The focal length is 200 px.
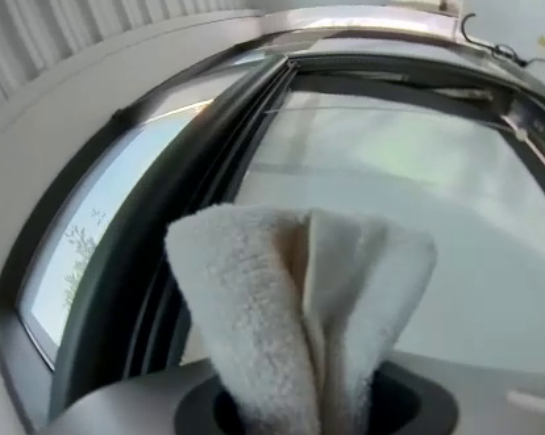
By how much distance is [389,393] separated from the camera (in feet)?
0.159

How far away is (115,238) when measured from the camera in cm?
14.0

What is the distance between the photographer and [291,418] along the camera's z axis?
0.048 metres

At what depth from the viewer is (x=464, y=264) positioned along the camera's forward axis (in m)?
0.166

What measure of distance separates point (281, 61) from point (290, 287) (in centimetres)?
60.7

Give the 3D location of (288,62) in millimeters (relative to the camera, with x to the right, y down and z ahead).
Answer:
(33, -440, 497)

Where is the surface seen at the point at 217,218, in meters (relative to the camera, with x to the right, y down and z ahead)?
(-0.021, 0.000, 0.076)

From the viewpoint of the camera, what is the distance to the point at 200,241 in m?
0.073

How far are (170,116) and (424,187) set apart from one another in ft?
3.059

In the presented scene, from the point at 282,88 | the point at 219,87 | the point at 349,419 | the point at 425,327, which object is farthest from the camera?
the point at 219,87

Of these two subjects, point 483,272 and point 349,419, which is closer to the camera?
point 349,419

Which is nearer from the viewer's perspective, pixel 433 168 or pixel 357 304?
pixel 357 304

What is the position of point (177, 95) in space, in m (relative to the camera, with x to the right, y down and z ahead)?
(-0.374, -0.477, 0.701)

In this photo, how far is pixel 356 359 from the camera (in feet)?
0.193

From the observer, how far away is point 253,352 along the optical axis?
2.22 inches

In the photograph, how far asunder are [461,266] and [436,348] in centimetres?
10.7

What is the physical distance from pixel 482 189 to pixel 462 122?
1.012 feet

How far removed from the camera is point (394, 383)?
0.048 meters

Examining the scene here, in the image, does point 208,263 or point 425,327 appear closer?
point 208,263

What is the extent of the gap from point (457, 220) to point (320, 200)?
19.7cm

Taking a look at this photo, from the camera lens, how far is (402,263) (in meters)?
0.071

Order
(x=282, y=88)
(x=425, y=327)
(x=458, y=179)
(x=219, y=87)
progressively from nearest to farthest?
1. (x=425, y=327)
2. (x=458, y=179)
3. (x=282, y=88)
4. (x=219, y=87)

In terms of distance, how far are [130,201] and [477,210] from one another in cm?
43.4
